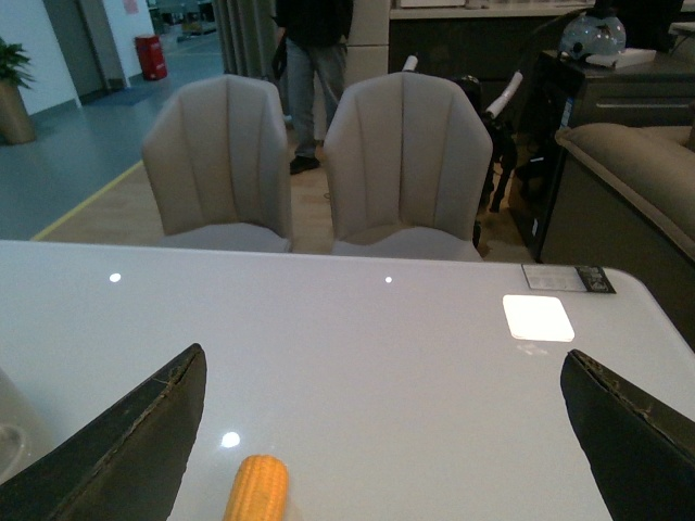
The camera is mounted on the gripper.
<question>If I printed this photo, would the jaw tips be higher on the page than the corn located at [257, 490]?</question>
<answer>Yes.</answer>
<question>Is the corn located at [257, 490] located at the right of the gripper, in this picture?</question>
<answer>No</answer>
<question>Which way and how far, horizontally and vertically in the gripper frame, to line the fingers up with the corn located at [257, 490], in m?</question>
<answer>Move 0.086 meters left and 0.283 meters down.</answer>
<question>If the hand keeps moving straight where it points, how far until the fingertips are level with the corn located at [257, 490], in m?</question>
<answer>I'd say 0.148 meters.</answer>
